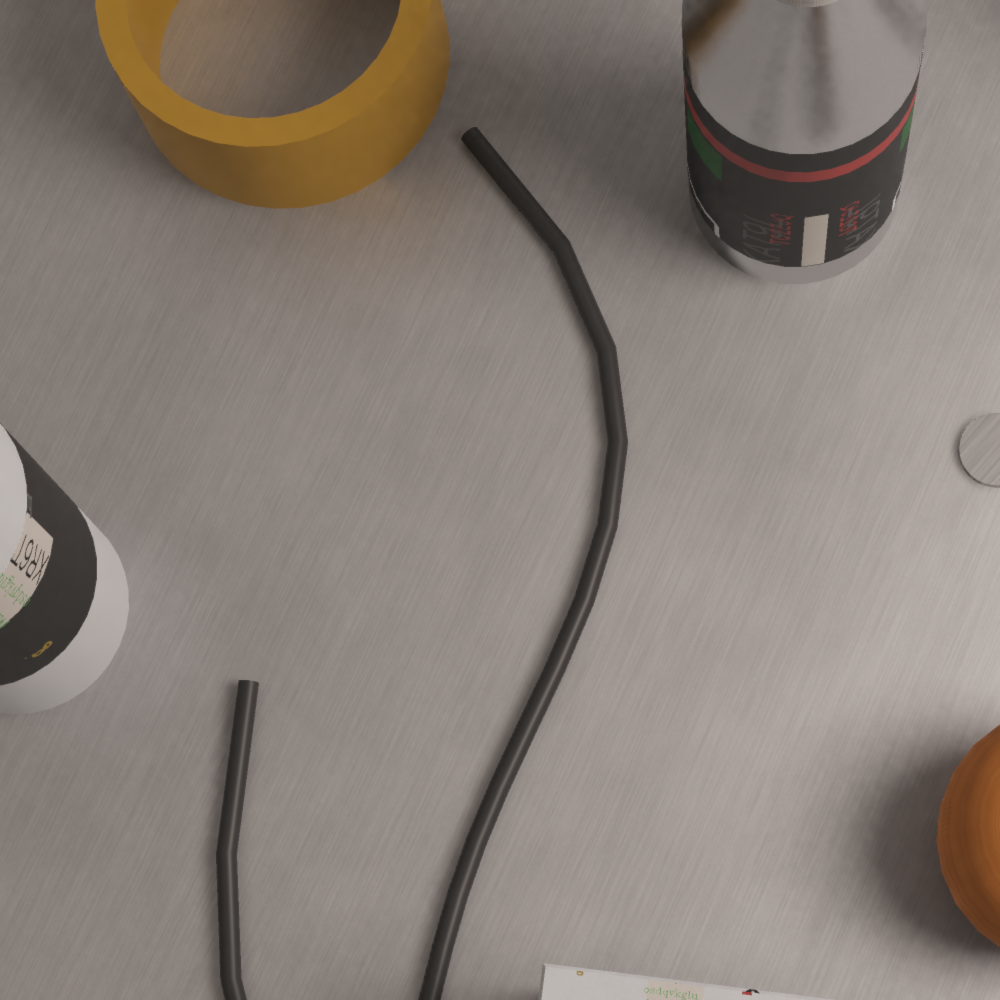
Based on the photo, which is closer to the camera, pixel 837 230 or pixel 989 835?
pixel 989 835

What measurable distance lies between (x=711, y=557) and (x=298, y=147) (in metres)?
0.16

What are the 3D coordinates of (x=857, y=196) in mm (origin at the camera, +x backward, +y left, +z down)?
(-720, -92, -78)

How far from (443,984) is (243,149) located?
22.8cm

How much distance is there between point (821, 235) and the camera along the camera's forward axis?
739 millimetres

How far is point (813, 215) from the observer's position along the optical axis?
0.72 metres

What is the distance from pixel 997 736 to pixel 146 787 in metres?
0.23

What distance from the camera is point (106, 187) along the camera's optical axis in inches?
31.52

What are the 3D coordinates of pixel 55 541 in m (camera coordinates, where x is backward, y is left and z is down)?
(-0.686, 0.109, 0.010)

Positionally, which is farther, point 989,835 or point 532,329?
point 532,329

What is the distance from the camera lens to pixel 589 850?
0.74 m

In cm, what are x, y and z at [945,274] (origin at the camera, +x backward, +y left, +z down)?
(-77.4, -12.3, -6.2)

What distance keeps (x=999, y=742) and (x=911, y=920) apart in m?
0.06

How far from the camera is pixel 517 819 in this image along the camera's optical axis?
74.7 centimetres

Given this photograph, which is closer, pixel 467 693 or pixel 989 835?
pixel 989 835

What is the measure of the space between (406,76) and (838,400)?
147 mm

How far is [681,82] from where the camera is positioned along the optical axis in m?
0.79

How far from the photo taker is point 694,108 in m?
0.70

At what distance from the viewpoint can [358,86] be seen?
75.0 centimetres

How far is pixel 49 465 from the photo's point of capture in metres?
0.78

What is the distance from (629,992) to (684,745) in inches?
4.19
